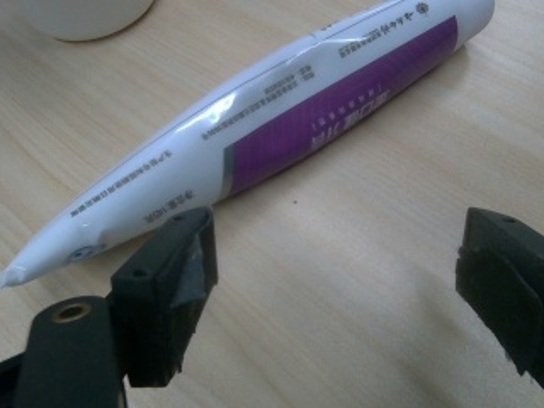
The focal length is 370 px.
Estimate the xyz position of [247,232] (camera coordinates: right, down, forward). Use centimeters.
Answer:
(-0.9, 1.0, 13.7)

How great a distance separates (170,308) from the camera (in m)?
0.070

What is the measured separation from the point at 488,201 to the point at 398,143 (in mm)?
40

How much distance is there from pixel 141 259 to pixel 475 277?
74 millimetres

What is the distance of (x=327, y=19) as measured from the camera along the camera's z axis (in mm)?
179

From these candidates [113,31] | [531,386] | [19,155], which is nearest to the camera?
[531,386]

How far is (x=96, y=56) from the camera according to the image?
0.189m

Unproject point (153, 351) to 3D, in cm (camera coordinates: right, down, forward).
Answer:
(-2.1, 2.7, 6.8)

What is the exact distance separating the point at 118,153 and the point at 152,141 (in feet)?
0.166

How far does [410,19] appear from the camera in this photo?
13.1cm

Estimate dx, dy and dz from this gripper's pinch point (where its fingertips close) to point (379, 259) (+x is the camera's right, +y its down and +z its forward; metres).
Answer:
(0.019, 0.011, 0.014)

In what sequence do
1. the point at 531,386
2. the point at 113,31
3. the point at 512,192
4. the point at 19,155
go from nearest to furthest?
the point at 531,386 < the point at 512,192 < the point at 19,155 < the point at 113,31

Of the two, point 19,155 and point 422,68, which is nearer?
point 422,68

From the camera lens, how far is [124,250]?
13.8 centimetres

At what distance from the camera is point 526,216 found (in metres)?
0.124

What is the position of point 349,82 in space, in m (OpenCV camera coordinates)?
(0.028, -0.044, 0.131)

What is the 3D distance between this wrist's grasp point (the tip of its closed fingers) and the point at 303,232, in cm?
2.4

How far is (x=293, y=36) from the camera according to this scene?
6.98 inches

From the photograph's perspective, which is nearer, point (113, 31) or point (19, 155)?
point (19, 155)

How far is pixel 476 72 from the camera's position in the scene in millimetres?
153

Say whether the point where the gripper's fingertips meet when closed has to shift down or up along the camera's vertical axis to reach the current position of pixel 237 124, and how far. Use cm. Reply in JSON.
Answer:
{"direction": "up", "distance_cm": 3.4}

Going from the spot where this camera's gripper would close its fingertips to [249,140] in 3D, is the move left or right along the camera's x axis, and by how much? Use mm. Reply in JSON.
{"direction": "left", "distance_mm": 26}

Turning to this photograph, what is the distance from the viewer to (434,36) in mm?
135

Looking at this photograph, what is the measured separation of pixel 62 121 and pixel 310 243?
126 millimetres

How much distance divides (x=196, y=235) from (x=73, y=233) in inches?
1.76

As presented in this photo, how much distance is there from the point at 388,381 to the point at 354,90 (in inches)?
3.86

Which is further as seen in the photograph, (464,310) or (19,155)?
(19,155)
